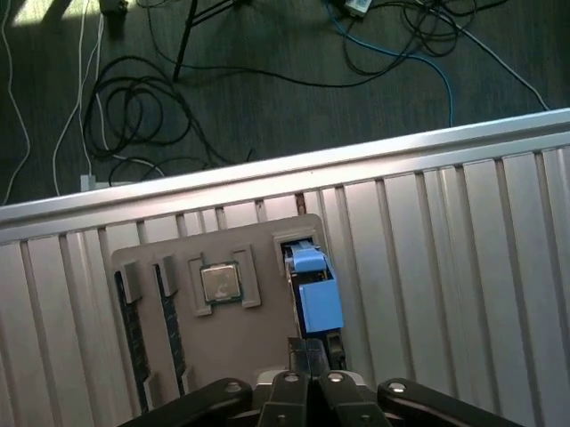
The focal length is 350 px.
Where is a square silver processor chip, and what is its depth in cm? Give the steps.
Position in the image: (220, 279)
Opposite edges: (218, 265), (223, 302)
Span in pixels = √((223 − 218)² + (302 − 265)²) = 37 px
Actual span ≈ 3.5 cm
Distance = focal length × actual span / span in pixels = 350 × 3.5 / 37 = 33.1 cm
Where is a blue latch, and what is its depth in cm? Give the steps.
Position in the image: (319, 295)
Opposite edges: (299, 290), (336, 280)
Span in pixels = √((336 − 299)² + (290 − 280)²) = 38 px
Actual span ≈ 2.0 cm
Distance = focal length × actual span / span in pixels = 350 × 2.0 / 38 = 18.4 cm
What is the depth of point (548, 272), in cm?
34.6
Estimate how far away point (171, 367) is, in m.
0.32
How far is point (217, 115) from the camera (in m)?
1.16
